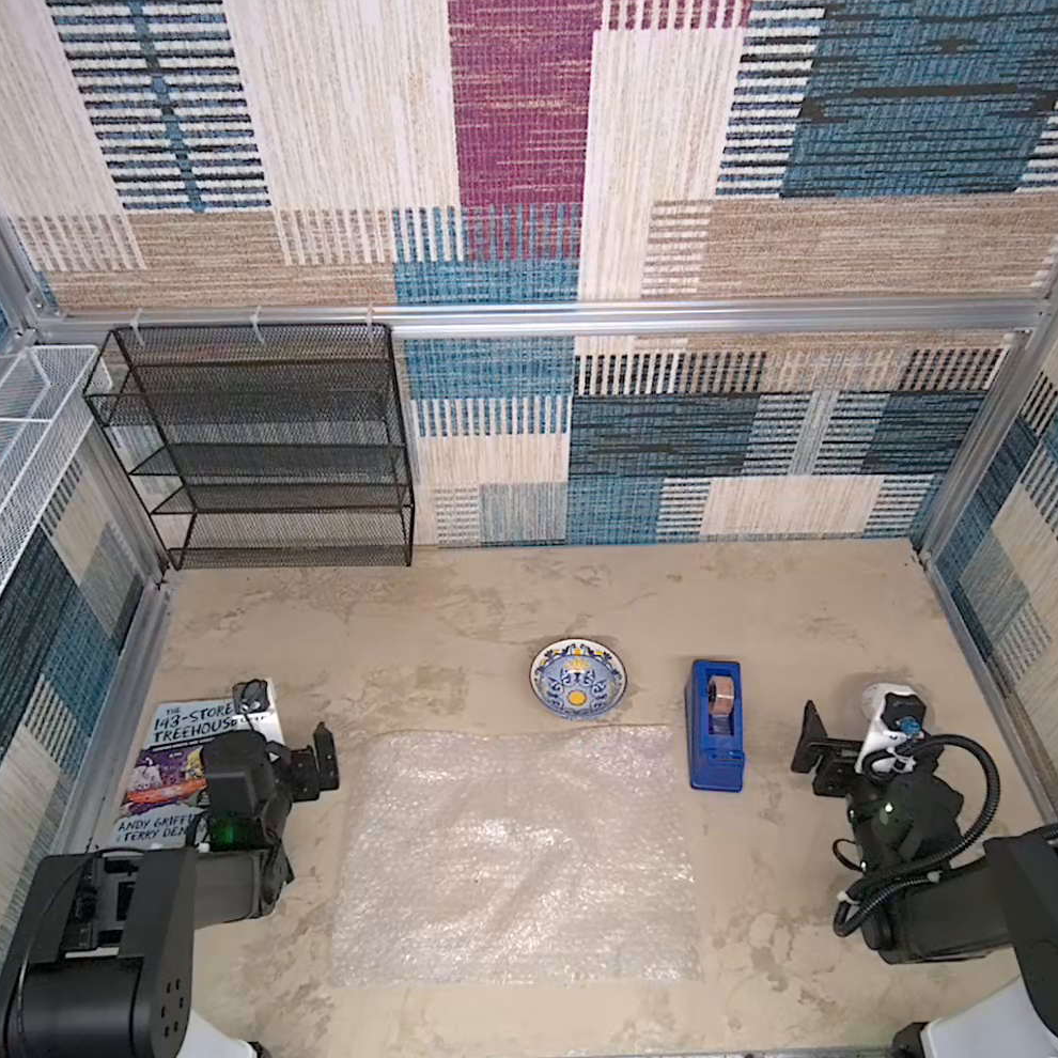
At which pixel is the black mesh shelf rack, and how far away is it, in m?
(279, 446), 1.128 m
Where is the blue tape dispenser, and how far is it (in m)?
(714, 701), 0.977 m
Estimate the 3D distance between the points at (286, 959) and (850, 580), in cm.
91.4
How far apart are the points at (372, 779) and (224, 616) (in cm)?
37.3
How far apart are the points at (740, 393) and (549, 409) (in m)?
0.25
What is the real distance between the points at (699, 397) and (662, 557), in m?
0.26
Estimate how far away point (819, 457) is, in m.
1.16
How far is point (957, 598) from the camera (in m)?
1.22
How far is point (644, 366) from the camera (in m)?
1.04
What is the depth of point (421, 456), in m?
1.15
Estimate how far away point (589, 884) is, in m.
0.90
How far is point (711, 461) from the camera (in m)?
1.17
